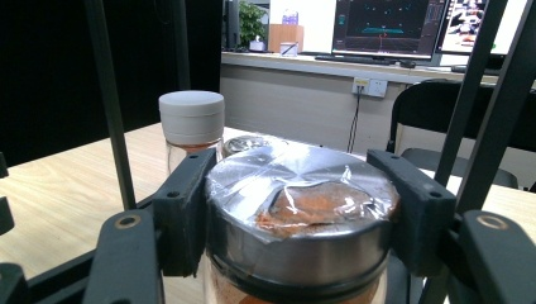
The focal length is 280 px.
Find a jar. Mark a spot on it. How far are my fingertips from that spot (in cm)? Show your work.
Where the fingertips would meet: at (289, 168), depth ~ 11.2 cm
Jar: at (192, 109), depth ~ 22.3 cm
Forward = object depth - fingertip depth = 22.3 - 11.2 = 11.1 cm
Right of the fingertips ~ -6.9 cm
Down from the fingertips ~ -4.1 cm
Straight-line distance = sqrt(forward**2 + right**2 + down**2) = sqrt(11.1**2 + (-6.9)**2 + (-4.1)**2) = 13.7 cm
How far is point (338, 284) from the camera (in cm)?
6.4
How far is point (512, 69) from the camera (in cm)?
11.6
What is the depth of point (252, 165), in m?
0.091
